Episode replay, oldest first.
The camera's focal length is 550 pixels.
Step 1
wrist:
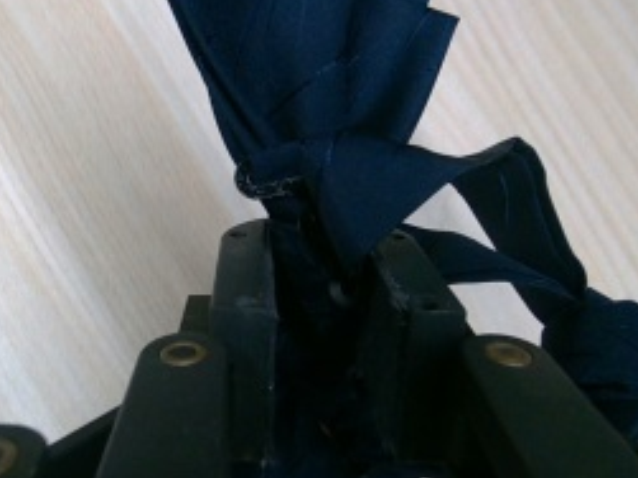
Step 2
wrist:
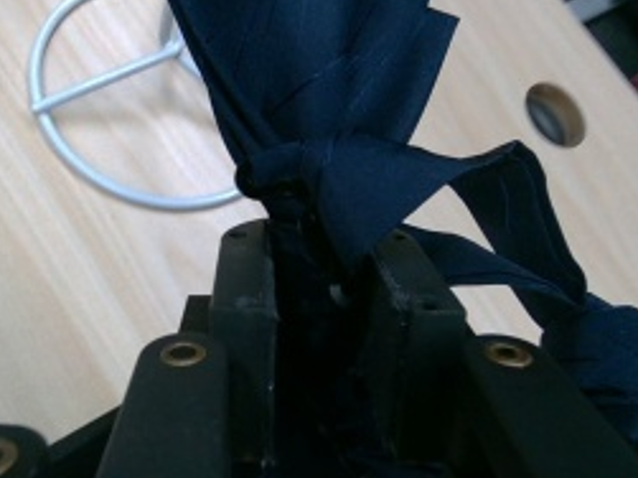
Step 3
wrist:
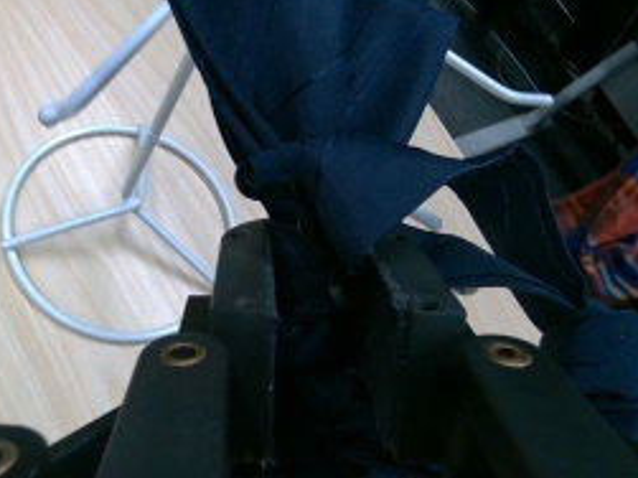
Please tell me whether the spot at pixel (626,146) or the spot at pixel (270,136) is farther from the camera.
the spot at pixel (626,146)
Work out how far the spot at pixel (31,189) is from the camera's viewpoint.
29.6cm
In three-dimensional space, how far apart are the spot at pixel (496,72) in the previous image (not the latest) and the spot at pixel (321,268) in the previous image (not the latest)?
32.4cm
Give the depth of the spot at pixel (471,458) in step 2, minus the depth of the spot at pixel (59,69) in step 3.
-25.8cm
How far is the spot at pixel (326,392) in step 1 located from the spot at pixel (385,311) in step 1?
2.4cm
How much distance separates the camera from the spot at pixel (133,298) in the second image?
24.0cm
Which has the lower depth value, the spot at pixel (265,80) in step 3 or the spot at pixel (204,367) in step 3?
the spot at pixel (204,367) in step 3
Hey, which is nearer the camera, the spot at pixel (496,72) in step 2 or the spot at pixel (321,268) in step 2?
the spot at pixel (321,268) in step 2
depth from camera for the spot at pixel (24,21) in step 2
25.8cm
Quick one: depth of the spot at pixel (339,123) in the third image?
10.4cm
